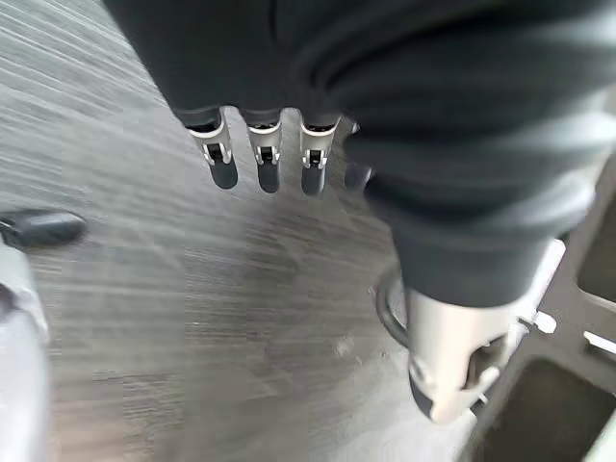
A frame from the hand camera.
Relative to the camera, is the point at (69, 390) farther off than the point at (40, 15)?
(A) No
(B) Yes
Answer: (B)
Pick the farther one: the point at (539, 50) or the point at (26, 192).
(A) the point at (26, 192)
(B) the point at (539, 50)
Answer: (A)
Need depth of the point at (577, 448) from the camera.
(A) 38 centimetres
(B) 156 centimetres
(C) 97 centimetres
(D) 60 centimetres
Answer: (A)
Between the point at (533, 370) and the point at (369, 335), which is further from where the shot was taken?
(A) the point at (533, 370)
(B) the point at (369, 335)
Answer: (B)
